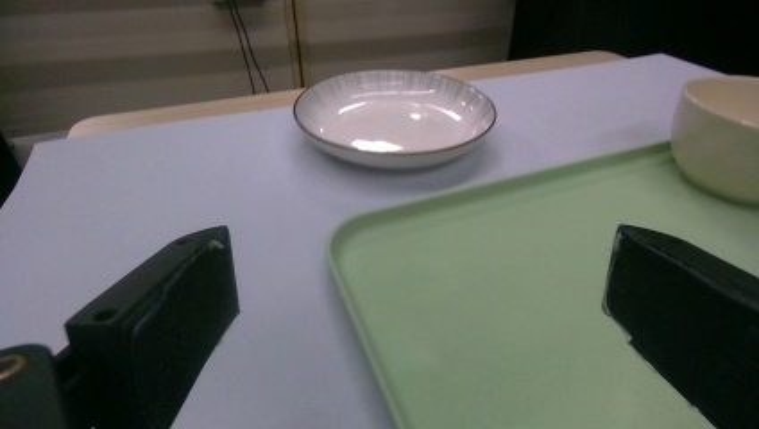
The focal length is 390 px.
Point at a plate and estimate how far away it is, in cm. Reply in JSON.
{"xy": [394, 111], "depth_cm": 40.1}
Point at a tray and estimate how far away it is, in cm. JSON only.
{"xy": [502, 286], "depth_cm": 22.8}
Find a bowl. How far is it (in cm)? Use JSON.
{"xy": [720, 134], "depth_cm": 26.9}
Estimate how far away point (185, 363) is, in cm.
7.0
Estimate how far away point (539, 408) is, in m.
0.175
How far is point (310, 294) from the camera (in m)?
0.228
